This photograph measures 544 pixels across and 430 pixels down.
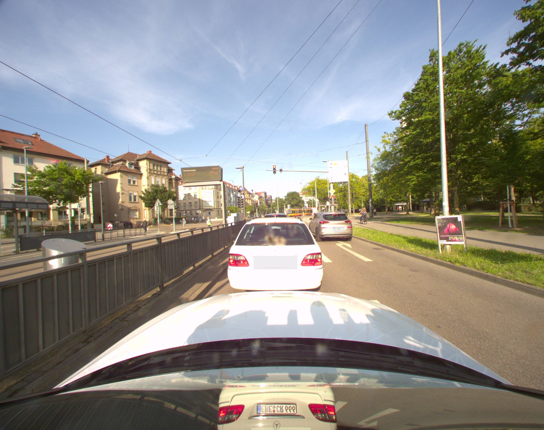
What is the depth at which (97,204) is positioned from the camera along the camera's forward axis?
45.7 meters

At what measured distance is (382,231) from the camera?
1288 centimetres

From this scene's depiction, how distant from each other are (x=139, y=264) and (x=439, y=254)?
7942 millimetres

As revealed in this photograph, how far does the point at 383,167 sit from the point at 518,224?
10.9 meters

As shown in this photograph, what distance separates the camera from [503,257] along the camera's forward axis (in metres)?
5.29

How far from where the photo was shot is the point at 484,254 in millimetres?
5757

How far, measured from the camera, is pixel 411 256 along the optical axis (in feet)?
22.9

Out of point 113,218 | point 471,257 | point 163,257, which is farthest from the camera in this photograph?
point 113,218

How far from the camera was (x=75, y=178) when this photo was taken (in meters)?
28.0

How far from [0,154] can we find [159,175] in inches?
922

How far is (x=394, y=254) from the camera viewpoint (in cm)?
734

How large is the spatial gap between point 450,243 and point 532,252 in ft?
6.18

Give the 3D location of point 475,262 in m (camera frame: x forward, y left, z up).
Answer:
(5.19, -5.09, -1.23)

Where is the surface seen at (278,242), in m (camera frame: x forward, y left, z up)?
(3.42, -0.05, -0.48)

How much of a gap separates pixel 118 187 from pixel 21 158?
13829 mm

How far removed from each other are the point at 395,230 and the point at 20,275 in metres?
17.3

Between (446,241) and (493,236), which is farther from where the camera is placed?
(493,236)

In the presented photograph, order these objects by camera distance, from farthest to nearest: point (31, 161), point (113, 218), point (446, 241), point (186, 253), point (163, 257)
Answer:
point (113, 218) → point (31, 161) → point (446, 241) → point (186, 253) → point (163, 257)

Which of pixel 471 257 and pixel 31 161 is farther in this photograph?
pixel 31 161

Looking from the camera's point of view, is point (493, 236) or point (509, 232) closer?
point (493, 236)

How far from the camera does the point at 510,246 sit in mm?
6502

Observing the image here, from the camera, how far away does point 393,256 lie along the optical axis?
277 inches

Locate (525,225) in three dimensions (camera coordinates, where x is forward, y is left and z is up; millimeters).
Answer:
(11804, -14458, -687)
